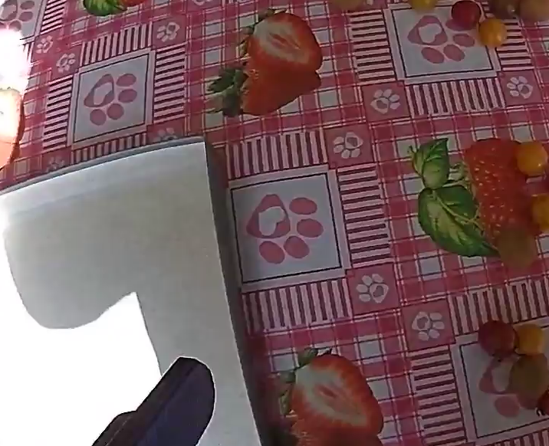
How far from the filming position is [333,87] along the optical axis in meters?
0.312

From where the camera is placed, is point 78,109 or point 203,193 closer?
point 203,193

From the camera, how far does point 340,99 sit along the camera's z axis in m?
0.310

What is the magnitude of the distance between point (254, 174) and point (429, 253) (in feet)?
0.402

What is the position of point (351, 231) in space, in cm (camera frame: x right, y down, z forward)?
(4.8, 0.5, 29.0)

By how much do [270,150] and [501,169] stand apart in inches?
5.99

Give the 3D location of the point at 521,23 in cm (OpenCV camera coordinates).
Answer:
(17.8, -15.5, 29.9)

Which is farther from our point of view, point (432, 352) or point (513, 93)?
point (513, 93)

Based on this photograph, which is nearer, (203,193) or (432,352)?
(432,352)

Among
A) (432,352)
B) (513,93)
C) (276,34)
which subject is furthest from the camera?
(276,34)

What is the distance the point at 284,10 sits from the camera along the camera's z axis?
0.331 metres

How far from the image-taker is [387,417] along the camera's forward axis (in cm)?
26.4

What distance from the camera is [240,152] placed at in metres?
0.314

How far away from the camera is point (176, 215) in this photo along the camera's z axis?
30.9 centimetres

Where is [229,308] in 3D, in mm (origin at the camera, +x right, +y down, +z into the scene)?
(-26, 47, 263)

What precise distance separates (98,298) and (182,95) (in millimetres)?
152

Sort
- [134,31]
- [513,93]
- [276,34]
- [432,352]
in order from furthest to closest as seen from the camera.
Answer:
[134,31] > [276,34] > [513,93] > [432,352]

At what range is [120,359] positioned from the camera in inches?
11.69

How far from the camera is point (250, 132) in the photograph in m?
0.315

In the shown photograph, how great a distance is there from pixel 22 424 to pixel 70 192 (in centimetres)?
17.6

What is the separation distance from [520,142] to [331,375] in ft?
0.643

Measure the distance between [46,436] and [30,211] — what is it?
0.535ft

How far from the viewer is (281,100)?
316mm
